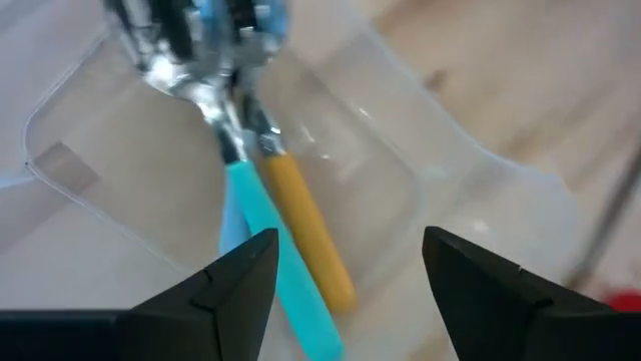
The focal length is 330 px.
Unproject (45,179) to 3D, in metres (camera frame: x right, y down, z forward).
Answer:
(-0.122, -0.002, 0.141)

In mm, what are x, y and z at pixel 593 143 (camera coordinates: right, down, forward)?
(186, -27, 221)

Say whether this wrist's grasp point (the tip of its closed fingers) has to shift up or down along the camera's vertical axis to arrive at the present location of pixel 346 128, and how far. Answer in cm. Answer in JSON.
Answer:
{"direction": "up", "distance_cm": 4.8}

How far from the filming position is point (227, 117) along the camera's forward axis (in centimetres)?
14.1

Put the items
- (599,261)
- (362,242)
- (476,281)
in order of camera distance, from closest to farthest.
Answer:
(476,281) < (362,242) < (599,261)

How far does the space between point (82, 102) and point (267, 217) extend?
3.73 inches

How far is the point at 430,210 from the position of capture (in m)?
0.195

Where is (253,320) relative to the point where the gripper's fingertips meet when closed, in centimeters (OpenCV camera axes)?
(-2.7, 1.5, -2.9)

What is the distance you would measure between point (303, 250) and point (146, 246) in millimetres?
76

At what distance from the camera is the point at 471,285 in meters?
0.078

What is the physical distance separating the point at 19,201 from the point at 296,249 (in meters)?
0.124

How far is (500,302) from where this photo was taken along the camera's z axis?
0.221 ft

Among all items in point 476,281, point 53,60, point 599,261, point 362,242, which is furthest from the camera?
point 599,261

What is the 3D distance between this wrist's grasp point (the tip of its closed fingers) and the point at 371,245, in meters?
0.081

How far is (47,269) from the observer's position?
0.146 m

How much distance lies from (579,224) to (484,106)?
0.393ft

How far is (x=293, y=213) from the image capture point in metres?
0.162

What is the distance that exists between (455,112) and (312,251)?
0.376ft

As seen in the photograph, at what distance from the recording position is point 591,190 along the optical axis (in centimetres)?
22.7

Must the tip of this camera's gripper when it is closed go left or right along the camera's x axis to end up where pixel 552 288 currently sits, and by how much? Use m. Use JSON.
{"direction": "right", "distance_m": 0.037}

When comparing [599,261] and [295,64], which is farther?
[599,261]

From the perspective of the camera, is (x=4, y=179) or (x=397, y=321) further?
(x=397, y=321)

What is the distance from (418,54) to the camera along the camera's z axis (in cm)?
17.8

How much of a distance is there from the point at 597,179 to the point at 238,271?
26.4 centimetres

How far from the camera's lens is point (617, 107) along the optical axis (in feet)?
0.730

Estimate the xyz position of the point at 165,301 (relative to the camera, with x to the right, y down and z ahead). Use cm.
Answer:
(-3.0, 2.2, 6.1)

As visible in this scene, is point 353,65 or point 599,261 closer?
point 353,65
